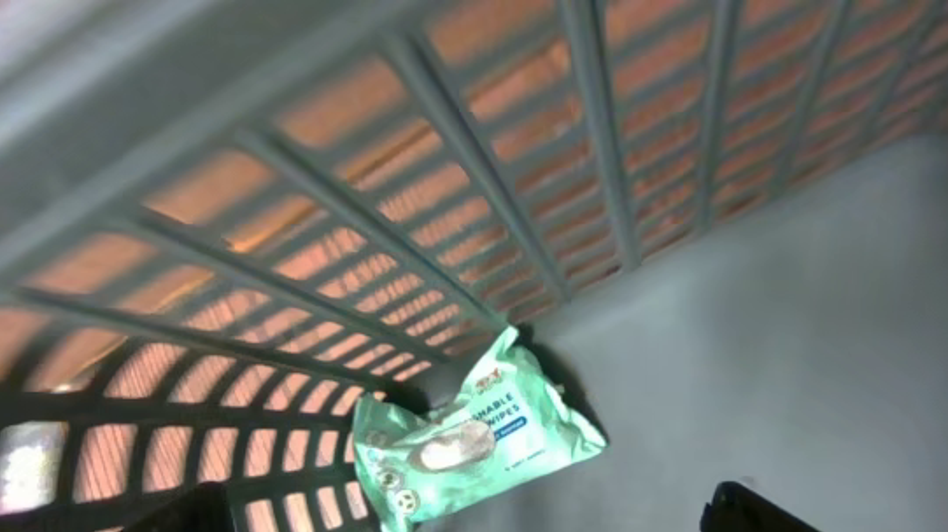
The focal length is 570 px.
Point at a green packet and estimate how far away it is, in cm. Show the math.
Position in the image: (442, 461)
Edges: (360, 478), (556, 390)
Span in the image = √((556 − 360)² + (478 − 390)²) = 215 px
True span ≈ 11.0 cm
Distance = focal length × true span / span in the image = 570 × 11.0 / 215 = 29.2 cm
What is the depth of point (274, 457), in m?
0.25
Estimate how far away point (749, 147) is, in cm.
21.3
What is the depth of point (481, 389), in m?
0.28
